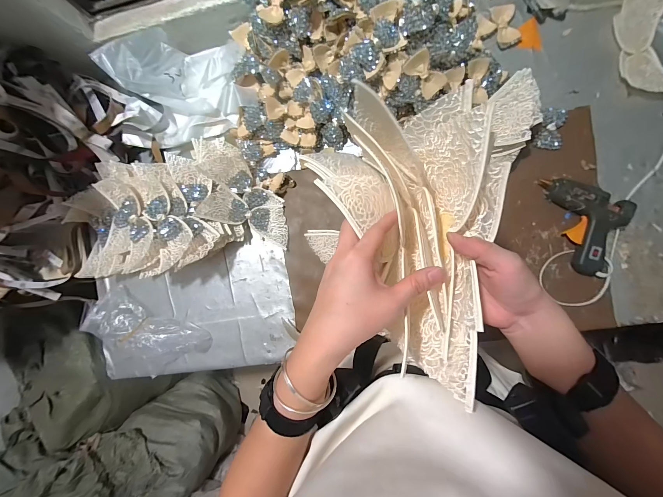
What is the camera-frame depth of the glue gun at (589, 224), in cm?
57.8
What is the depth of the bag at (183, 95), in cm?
61.8
